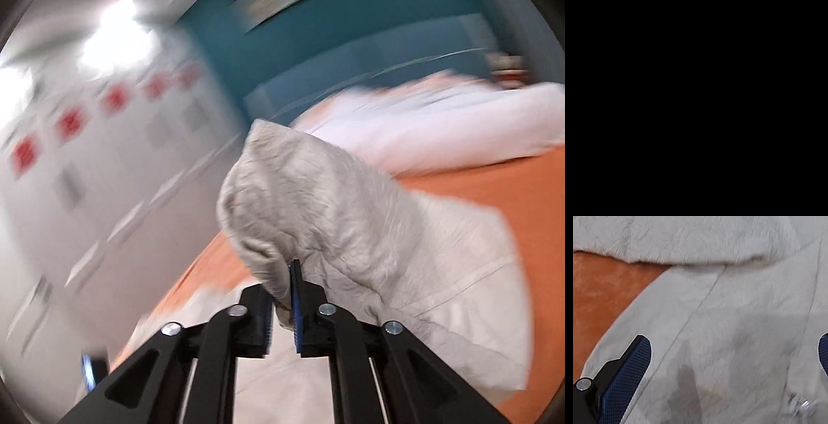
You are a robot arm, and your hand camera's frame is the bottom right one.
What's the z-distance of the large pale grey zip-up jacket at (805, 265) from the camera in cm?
20.1 centimeters.
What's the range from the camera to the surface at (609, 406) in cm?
7.7 centimeters.
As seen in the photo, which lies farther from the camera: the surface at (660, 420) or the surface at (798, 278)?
The surface at (798, 278).
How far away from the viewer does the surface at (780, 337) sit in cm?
16.9 centimeters.
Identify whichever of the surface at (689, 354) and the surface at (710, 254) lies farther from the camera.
The surface at (710, 254).
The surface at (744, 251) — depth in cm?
19.4 centimeters.
